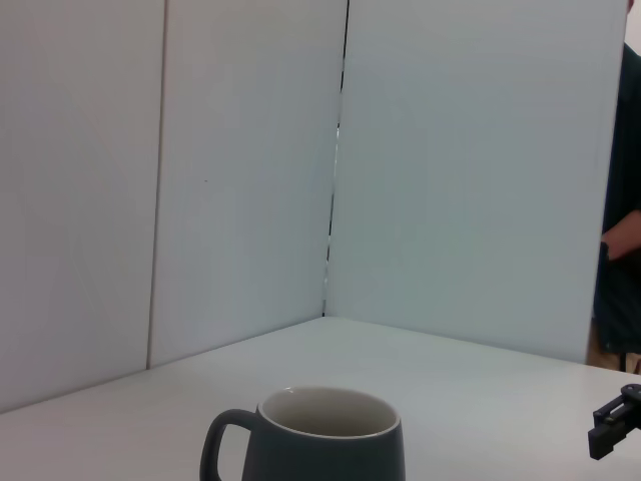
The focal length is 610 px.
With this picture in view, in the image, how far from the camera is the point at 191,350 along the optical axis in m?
0.73

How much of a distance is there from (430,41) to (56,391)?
2.256 feet

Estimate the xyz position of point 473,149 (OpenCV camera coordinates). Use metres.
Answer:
(0.230, -0.135, 0.883)

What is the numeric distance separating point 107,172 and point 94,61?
10.1 cm

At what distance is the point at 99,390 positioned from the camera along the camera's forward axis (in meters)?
0.60

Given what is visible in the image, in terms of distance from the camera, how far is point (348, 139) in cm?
98.4

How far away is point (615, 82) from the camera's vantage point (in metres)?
0.80

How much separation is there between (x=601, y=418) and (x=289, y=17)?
2.006 feet

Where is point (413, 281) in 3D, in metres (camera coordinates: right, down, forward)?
(0.153, 0.058, 0.937)

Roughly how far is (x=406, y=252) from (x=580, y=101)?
0.32m

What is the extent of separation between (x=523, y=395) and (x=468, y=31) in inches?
20.25

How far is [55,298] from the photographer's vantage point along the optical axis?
0.55 m

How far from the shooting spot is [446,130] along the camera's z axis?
2.957ft

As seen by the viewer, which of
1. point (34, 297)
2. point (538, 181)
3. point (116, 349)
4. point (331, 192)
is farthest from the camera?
point (331, 192)

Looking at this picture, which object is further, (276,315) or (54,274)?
(276,315)

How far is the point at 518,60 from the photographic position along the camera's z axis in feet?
2.78

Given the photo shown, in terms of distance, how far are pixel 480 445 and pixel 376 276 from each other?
1.519 feet

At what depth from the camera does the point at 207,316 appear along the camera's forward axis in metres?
0.74

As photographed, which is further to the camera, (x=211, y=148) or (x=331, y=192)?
(x=331, y=192)

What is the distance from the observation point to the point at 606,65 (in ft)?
2.62

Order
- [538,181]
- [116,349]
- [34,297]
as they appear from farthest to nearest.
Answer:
[538,181], [116,349], [34,297]

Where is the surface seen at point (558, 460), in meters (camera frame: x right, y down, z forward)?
(0.200, 0.178, 0.504)

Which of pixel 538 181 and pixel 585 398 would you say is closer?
pixel 585 398
